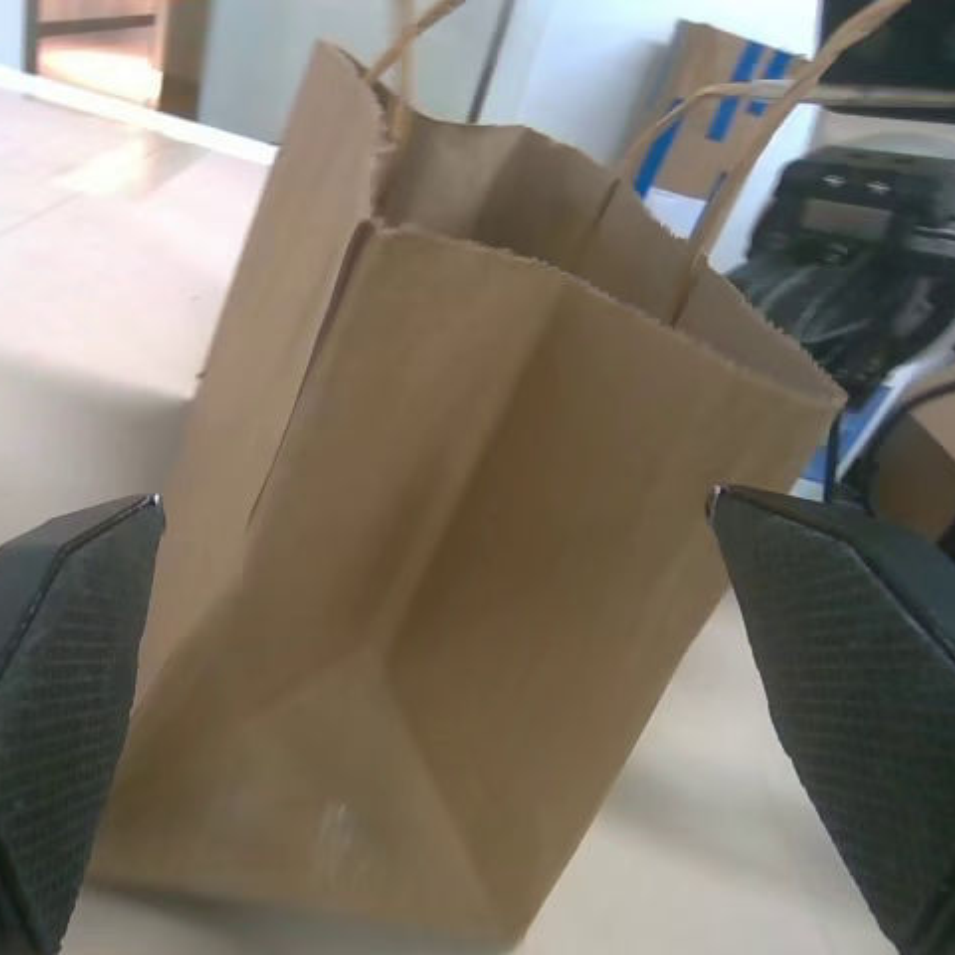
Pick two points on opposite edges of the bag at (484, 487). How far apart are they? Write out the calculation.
Actual span ≈ 19.8 cm
Endpoints: (335, 911), (598, 165)
Span in pixels = sqrt((598 - 335)^2 + (911 - 165)^2) = 791 px
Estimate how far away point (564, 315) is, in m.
0.12
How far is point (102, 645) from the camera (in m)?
0.08
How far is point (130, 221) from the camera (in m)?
0.48
